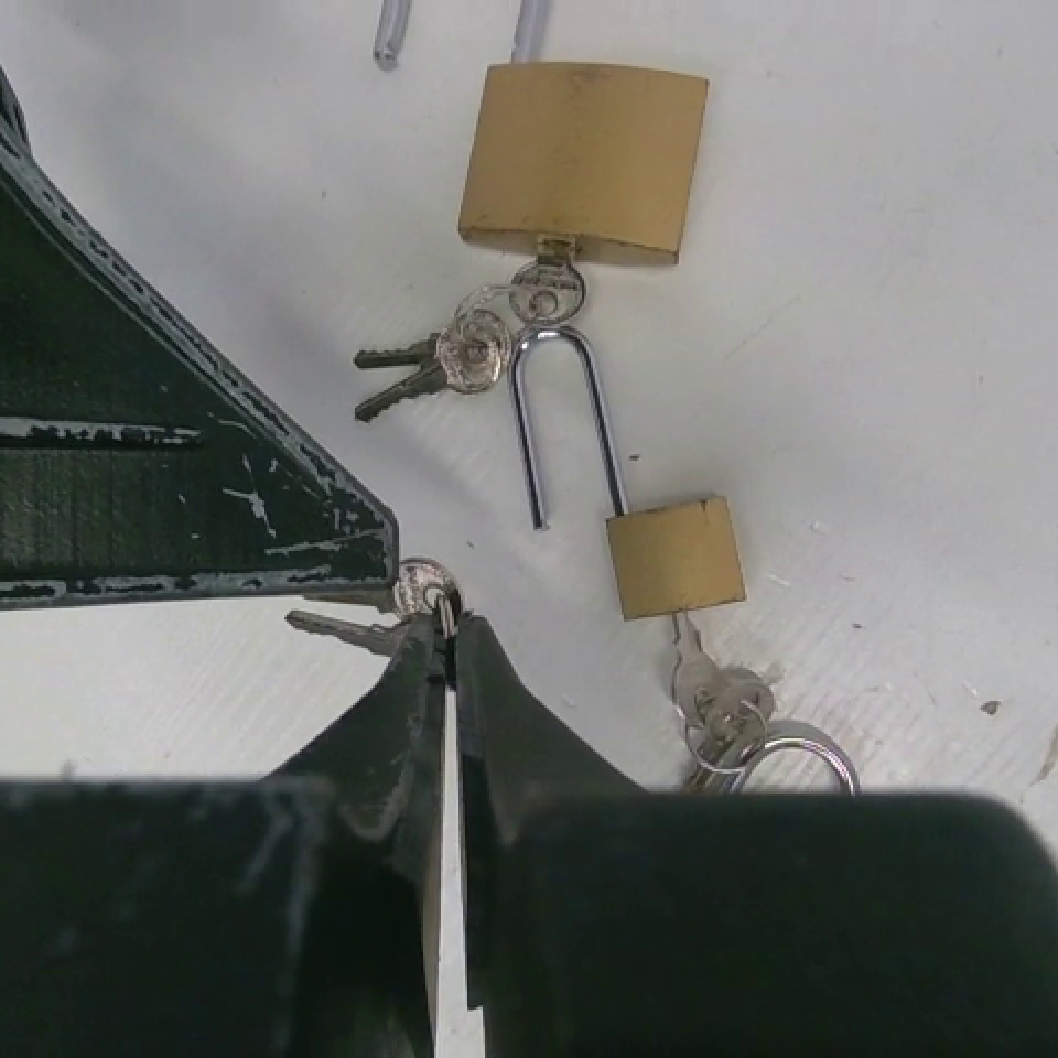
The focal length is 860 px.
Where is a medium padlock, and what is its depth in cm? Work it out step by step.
Position in the image: (583, 144)
Endpoints: (474, 142), (692, 178)
Size in the image = √((692 - 474)² + (178 - 142)²) = 221 px
Physical size ≈ 5.6 cm
Depth = focal length · physical size / size in the image = 860 · 5.6 / 221 = 21.8 cm
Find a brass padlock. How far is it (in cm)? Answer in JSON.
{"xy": [675, 563], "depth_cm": 20.7}
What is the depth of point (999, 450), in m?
0.20
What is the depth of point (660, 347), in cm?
22.2
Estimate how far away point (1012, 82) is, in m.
0.21
